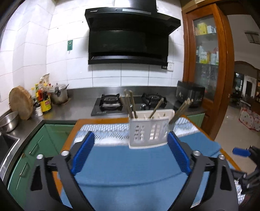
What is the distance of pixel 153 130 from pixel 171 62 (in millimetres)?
1098

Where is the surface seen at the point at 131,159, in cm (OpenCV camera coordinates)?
(0.2, 20.3, 33.7)

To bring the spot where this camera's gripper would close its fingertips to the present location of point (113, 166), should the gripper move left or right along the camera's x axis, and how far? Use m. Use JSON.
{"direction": "left", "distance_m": 0.062}

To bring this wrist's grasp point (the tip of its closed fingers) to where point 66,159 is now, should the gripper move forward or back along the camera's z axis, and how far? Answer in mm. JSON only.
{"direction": "back", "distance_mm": 71}

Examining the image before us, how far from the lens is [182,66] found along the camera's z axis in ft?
3.877

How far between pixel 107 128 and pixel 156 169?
33.0cm

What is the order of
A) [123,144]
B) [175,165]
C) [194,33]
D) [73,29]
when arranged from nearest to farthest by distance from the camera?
[175,165]
[123,144]
[73,29]
[194,33]

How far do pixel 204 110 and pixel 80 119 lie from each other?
113.2 cm

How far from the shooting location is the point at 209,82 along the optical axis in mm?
845

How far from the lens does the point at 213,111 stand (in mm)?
778

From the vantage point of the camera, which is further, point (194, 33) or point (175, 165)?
point (194, 33)

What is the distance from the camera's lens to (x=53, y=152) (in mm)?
658

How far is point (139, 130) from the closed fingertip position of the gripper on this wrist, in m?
0.236

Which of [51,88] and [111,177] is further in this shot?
[51,88]

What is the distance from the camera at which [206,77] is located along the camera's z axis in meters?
0.883

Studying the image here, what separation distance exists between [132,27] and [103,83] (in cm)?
70.6

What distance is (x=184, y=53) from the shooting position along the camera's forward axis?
3.625 feet

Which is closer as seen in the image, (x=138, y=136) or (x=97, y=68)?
(x=138, y=136)

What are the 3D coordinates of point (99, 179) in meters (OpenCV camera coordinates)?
(-0.098, 0.231, 0.238)

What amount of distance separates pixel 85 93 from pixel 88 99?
99 mm

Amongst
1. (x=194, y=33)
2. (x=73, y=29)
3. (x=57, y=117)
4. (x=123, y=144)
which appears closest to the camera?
(x=123, y=144)

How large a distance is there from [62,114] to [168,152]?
80.6 cm

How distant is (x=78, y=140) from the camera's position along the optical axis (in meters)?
0.406

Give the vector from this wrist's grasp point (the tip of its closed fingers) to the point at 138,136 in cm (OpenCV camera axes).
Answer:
(2.7, 8.6, 24.1)

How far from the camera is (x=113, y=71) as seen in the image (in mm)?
1069

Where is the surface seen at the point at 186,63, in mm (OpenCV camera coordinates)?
(746, -561, 1120)

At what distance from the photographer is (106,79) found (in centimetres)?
108.8
